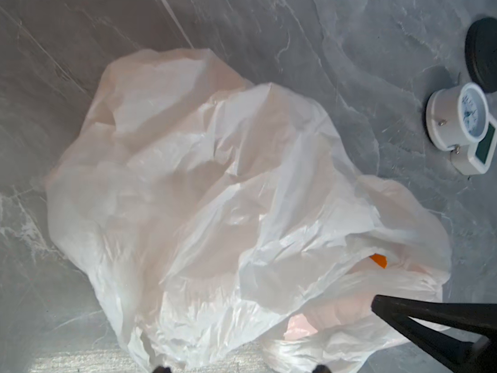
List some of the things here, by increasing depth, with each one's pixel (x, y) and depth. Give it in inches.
white plastic bag: [202, 206]; 6.2 in
white round clock: [458, 115]; 16.4 in

